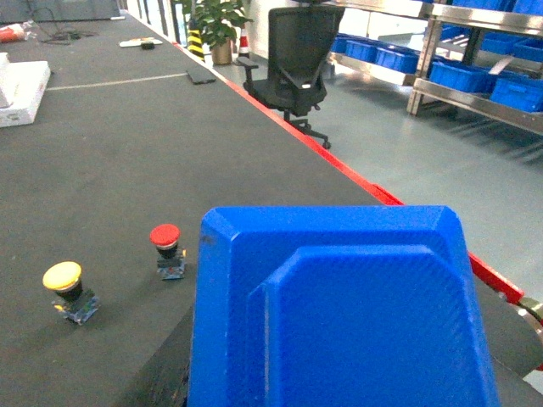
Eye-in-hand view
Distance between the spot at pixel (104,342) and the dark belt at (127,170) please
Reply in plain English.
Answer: 0.445 metres or so.
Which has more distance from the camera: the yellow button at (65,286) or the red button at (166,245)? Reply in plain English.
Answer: The red button is further away.
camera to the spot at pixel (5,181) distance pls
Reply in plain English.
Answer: It's about 0.713 metres away.
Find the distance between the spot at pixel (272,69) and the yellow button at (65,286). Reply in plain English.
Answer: I'd say 2.041 metres.
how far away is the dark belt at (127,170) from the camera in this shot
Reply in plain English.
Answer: Depth: 0.760 metres.
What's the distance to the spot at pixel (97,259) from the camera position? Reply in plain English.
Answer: 0.527 metres, roughly.
